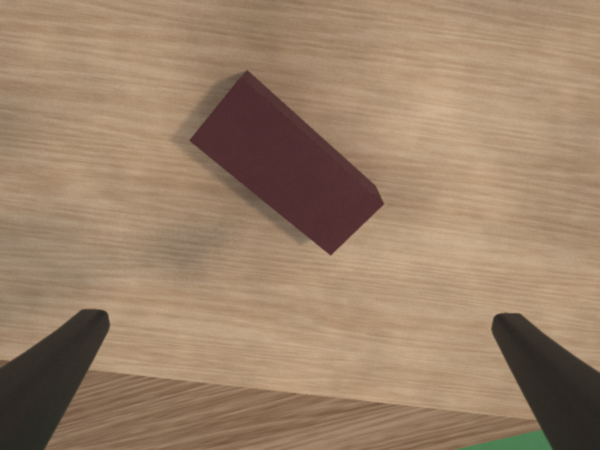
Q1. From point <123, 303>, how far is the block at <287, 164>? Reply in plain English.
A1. It comes to 13.7 centimeters.

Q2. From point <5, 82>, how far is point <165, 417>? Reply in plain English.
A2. It comes to 22.1 centimeters.

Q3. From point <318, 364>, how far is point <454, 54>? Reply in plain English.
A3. It comes to 19.2 centimeters.

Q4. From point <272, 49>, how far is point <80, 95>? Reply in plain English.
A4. It comes to 9.5 centimeters.

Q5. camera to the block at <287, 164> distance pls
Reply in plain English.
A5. 21.2 centimeters from the camera.

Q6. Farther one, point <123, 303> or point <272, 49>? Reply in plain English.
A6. Point <123, 303>, by depth.

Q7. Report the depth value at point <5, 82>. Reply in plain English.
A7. Estimated at 22.3 centimeters.

